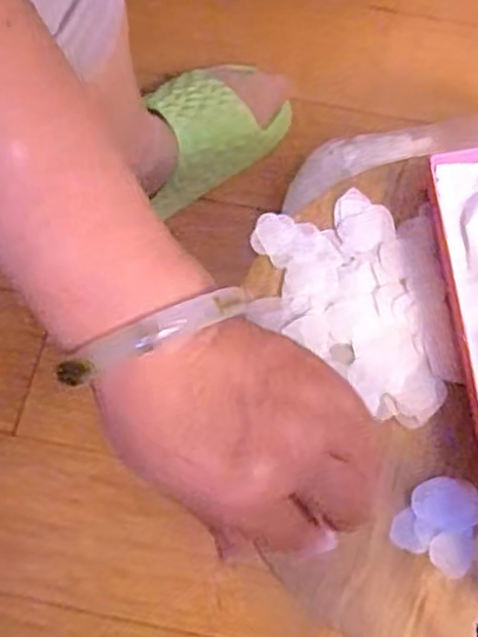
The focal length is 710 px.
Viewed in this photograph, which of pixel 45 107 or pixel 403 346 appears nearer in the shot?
pixel 45 107

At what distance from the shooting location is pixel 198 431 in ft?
0.904

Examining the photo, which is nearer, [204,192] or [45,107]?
[45,107]

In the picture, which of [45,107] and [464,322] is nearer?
[45,107]

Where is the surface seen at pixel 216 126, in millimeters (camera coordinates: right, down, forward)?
(-19, -176, 657)

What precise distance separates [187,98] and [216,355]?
0.433m

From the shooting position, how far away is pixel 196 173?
0.669m

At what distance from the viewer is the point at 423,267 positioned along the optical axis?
1.180 feet

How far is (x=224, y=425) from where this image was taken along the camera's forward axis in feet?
0.902

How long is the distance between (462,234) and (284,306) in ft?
0.327

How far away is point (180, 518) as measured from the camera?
0.651 meters

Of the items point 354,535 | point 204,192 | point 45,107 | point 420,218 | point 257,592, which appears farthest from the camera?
point 204,192

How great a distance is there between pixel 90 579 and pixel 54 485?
87 millimetres

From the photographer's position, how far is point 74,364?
27.3 cm

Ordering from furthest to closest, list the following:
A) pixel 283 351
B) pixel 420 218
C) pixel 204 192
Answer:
1. pixel 204 192
2. pixel 420 218
3. pixel 283 351

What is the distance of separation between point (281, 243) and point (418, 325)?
0.083 meters

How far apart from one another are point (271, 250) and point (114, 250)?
0.127 metres

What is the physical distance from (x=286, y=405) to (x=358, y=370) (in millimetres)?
81

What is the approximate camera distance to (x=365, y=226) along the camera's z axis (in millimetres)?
372

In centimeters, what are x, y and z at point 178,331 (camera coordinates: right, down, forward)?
(-2.2, 0.5, 27.6)

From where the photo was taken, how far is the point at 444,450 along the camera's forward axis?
1.115ft

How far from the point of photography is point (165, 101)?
2.126 feet

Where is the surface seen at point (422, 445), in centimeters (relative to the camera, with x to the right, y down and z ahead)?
(9.0, 6.2, 34.3)
